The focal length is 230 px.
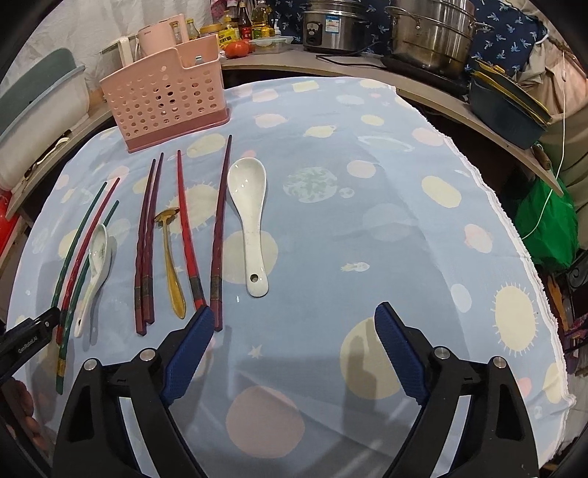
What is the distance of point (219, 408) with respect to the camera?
0.110 meters

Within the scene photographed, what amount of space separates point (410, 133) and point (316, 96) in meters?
0.174

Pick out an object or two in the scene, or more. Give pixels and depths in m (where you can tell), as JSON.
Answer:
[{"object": "small gold spoon", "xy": [170, 257], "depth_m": 0.171}, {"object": "rice cooker", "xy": [334, 26]}, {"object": "patterned ceramic spoon", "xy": [97, 265]}, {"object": "pink perforated utensil holder", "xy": [165, 99], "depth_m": 0.235}, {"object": "white spoon", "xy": [250, 220], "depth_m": 0.190}]

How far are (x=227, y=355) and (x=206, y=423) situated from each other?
0.051 metres

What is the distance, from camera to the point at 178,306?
0.150 metres

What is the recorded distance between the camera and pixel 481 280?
0.466 feet

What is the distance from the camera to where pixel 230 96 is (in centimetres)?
35.4

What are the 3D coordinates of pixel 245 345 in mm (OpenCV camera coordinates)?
(-33, 63, 135)

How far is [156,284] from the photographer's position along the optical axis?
0.160 metres

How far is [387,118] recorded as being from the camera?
0.283 meters

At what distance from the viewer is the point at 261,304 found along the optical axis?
15.1 cm

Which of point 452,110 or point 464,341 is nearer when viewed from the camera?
point 464,341

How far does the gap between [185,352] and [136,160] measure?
328 mm

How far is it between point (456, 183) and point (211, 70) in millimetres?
345

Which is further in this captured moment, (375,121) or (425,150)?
(375,121)

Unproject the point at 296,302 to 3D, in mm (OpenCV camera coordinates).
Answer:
(0, 37, 151)

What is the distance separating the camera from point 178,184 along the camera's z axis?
221 millimetres

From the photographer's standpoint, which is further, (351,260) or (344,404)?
(351,260)
